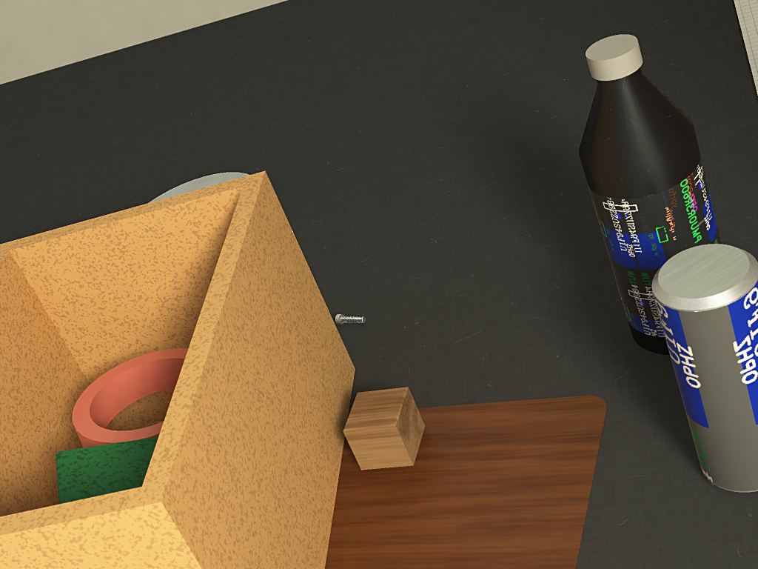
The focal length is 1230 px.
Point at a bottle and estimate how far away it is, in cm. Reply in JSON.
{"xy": [642, 180], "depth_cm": 70.7}
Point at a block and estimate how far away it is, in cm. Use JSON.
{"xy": [384, 429], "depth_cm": 76.1}
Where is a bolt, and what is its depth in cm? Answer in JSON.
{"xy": [349, 319], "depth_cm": 93.0}
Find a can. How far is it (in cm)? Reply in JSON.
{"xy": [715, 355], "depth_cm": 61.0}
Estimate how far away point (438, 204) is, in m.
1.04
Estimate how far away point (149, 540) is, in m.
0.56
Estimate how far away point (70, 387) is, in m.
0.87
